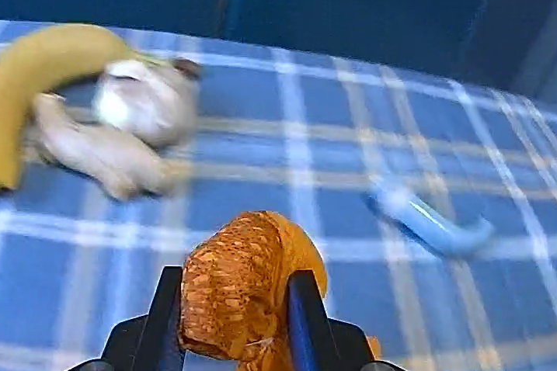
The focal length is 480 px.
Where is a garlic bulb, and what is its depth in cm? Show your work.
Pixel: (143, 98)
Edge pixels: (94, 99), (196, 106)
Size in pixels = sqrt((196 - 94)^2 + (106 - 99)^2) = 102 px
True size ≈ 5.5 cm
Depth = focal length * true size / size in pixels = 480 * 5.5 / 102 = 25.9 cm
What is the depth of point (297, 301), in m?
0.100
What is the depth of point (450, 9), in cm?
70.5
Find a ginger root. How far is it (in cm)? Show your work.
Pixel: (113, 157)
Edge pixels: (83, 173), (112, 128)
Size in pixels = sqrt((112 - 83)^2 + (173 - 128)^2) = 54 px
True size ≈ 2.7 cm
Depth = focal length * true size / size in pixels = 480 * 2.7 / 54 = 24.0 cm
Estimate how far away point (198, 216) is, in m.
0.234
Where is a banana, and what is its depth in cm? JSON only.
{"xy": [43, 60], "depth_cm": 25.7}
